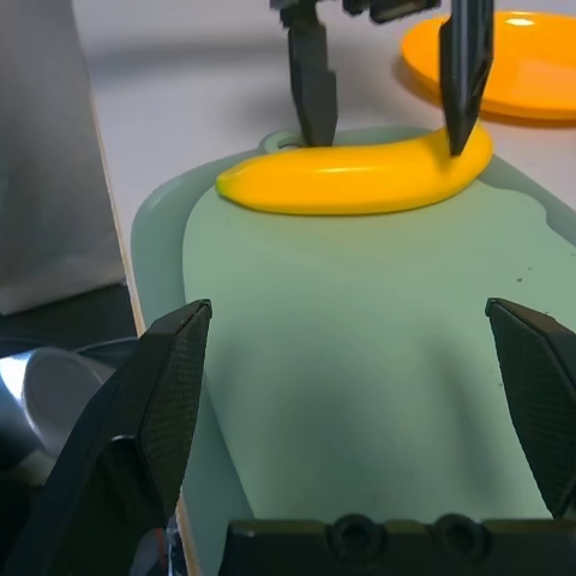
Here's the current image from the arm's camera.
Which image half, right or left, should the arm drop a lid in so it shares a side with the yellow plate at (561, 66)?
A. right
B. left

A.

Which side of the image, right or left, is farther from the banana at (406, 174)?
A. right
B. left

B.

